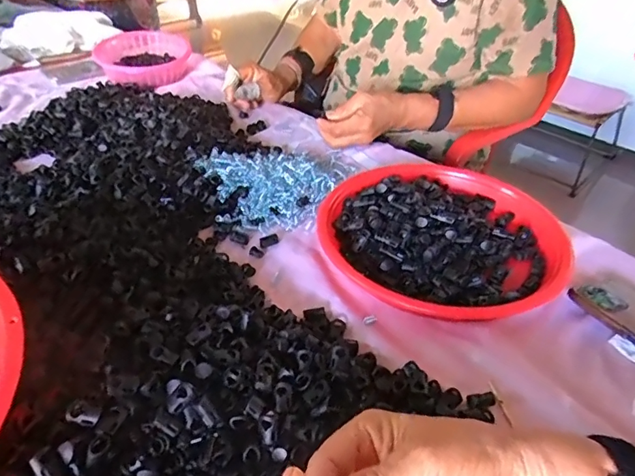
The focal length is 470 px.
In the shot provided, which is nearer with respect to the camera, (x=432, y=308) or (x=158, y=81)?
(x=432, y=308)

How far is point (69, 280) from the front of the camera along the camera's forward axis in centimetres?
36.8

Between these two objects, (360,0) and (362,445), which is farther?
(360,0)

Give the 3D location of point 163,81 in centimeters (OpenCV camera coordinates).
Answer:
(-28.3, -28.6, 85.8)

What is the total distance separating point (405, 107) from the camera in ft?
2.251

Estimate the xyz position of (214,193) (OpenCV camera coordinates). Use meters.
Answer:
(-0.118, -0.050, 0.535)

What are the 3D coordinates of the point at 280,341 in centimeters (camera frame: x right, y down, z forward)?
(-2.9, 8.0, 36.4)

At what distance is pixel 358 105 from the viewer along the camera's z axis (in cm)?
66.7

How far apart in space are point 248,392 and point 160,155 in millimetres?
325

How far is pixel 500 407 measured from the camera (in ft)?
1.174

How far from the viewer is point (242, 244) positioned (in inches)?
19.78

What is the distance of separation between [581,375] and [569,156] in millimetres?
1729

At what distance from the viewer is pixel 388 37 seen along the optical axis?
760 millimetres

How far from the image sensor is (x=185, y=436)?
0.982 feet

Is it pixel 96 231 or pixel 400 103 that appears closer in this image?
pixel 96 231

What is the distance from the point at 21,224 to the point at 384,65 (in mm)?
601

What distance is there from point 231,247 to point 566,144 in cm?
176.0

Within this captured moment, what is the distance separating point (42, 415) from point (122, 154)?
12.64 inches

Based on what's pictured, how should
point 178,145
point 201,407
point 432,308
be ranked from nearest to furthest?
point 201,407
point 432,308
point 178,145

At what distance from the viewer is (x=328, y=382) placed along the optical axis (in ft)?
1.115

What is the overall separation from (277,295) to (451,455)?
0.791 ft

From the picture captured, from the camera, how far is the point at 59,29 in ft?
3.303

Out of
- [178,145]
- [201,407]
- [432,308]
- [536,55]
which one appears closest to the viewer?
[201,407]
